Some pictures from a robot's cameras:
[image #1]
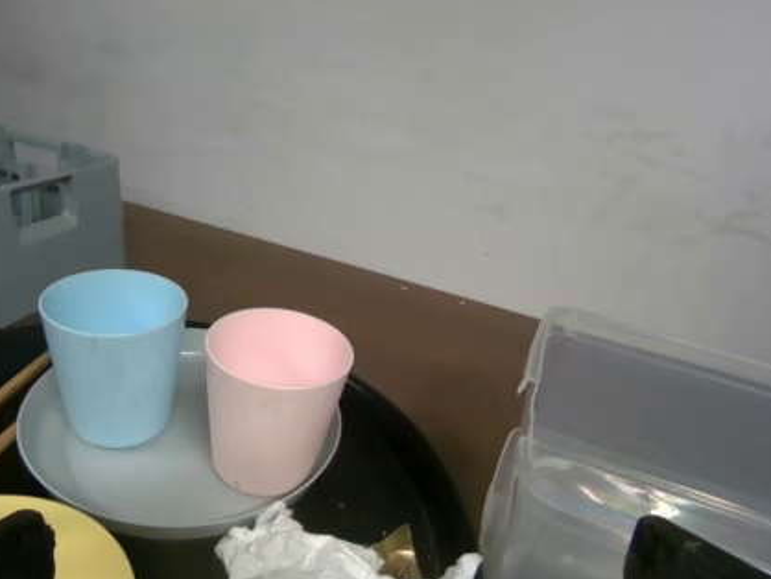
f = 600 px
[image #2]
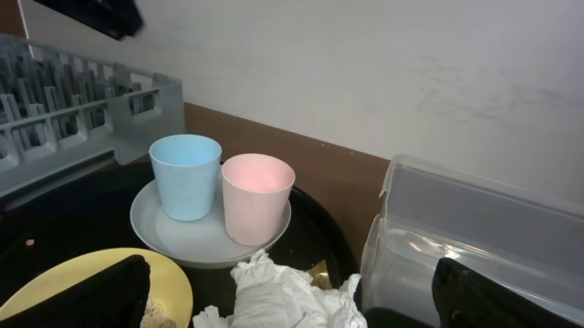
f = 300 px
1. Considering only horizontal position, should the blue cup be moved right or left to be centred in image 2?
right
